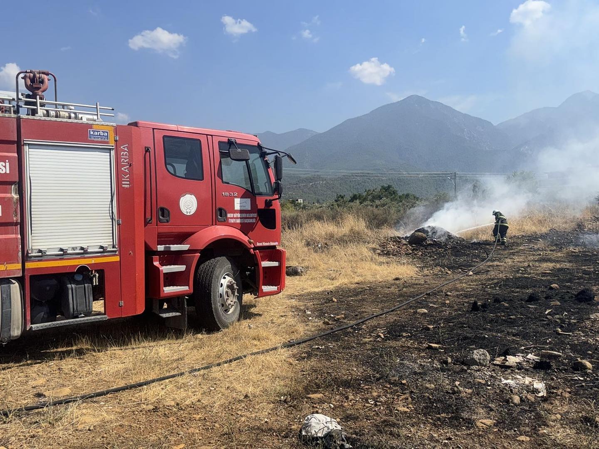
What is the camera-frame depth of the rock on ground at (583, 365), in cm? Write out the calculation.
Opposite edges: (572, 365), (592, 365)
Physical span across the line of sight ~ 19.3 cm
Span in pixels = 592 - 572 = 20 px
Focal length ~ 440 px
Distance from the camera = focal length * physical span / span in pixels = 440 * 19.3 / 20 = 424.6 cm
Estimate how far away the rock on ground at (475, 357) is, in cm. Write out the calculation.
Opposite edges: (464, 358), (490, 359)
Physical span across the line of sight ~ 27.0 cm
Span in pixels = sqrt((490 - 464)**2 + (359 - 358)**2) = 26 px
Distance from the camera = focal length * physical span / span in pixels = 440 * 27.0 / 26 = 456.9 cm
